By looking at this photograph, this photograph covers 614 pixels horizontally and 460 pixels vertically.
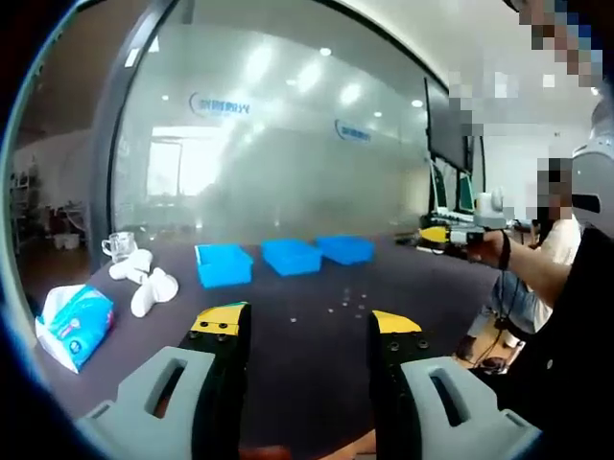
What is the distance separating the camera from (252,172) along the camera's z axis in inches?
28.33

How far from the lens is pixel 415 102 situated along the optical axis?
3.864 ft

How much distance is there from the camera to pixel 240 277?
409 millimetres

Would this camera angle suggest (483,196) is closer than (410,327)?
No

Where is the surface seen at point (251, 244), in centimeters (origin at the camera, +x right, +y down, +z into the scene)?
(-23.5, 7.9, 75.9)

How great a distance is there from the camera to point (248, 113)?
669 millimetres

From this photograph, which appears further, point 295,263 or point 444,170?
point 444,170

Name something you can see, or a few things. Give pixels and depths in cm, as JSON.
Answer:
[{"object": "dark bench", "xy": [288, 383], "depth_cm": 17.0}]

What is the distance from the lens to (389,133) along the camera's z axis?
105.7 centimetres

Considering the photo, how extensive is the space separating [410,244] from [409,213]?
426 millimetres

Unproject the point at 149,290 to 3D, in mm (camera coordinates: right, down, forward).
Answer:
(-284, 116, 254)

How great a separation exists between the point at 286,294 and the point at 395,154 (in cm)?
105.9

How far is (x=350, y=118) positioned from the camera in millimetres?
902

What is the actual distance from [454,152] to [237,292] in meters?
1.232

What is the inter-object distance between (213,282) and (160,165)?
1.603 feet

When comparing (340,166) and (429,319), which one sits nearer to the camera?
(429,319)

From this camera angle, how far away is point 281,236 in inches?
32.10

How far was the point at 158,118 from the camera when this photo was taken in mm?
498
